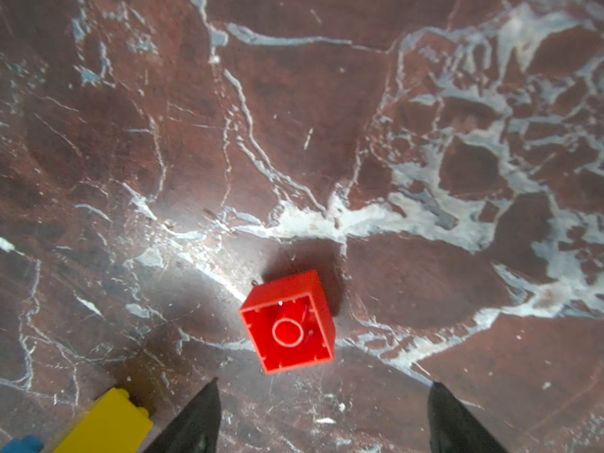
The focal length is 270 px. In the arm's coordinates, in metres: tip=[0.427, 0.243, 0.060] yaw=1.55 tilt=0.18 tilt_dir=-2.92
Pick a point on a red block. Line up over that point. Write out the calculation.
Red block: at (286, 316)
Spot straight below the gripper: (326, 351)
Error right in the image ~ -0.017 m
Error up in the image ~ 0.015 m
Image right, in the arm's axes = (cos(yaw), sin(yaw)) = (cos(1.55), sin(1.55)) = (0.021, 1.000)
Image up, in the arm's axes = (-sin(yaw), cos(yaw)) = (-1.000, 0.021)
Move = error right * image right + error up * image up = -0.017 * (0.021, 1.000) + 0.015 * (-1.000, 0.021) = (-0.015, -0.017) m
Goal = tip + move = (0.427, 0.243) + (-0.015, -0.017) = (0.412, 0.226) m
Length of the move = sqrt((-0.015)**2 + (-0.017)**2) = 0.023 m
Lined up already (within 0.02 m)? 0.023 >= 0.02, so no
